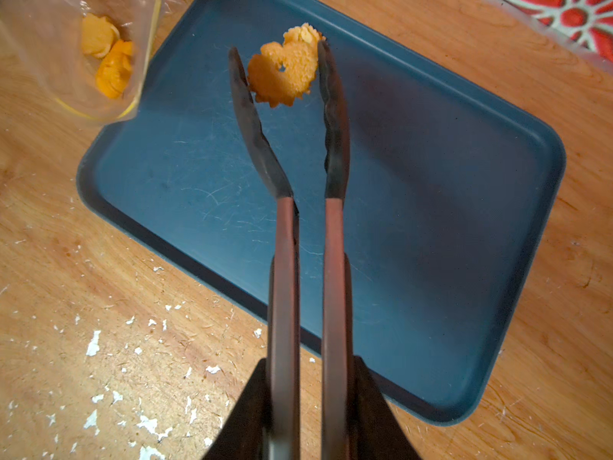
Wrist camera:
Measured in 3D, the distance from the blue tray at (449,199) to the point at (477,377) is 14.1 centimeters.
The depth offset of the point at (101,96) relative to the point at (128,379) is 3.5 centimeters.
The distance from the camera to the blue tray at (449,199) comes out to 23.6 centimeters.
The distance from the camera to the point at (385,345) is 21.8 centimeters.
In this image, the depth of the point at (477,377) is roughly 21.1 centimeters.
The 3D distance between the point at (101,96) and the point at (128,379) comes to 24.4 centimeters.
